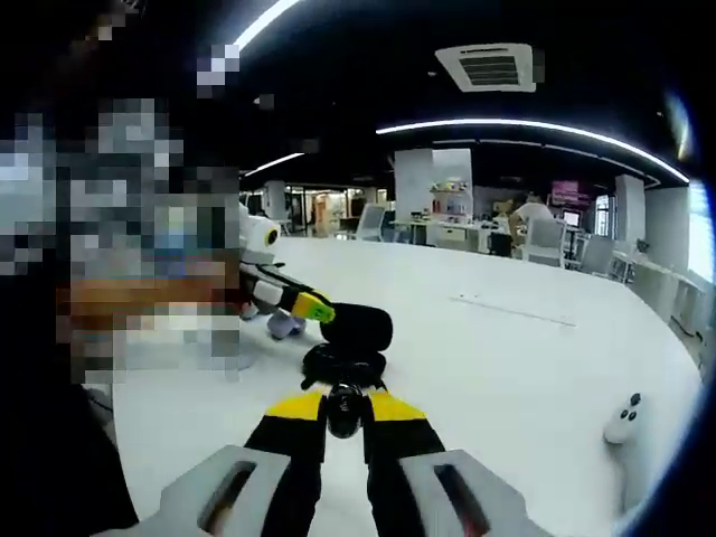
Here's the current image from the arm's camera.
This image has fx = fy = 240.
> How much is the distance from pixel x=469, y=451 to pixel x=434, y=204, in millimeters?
4047 mm
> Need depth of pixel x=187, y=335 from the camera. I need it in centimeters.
33.1 cm
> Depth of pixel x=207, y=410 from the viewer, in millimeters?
188 mm
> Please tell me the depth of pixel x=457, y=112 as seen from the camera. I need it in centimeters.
269.6 cm
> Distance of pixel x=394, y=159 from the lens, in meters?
4.813 m
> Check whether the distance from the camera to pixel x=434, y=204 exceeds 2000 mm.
yes
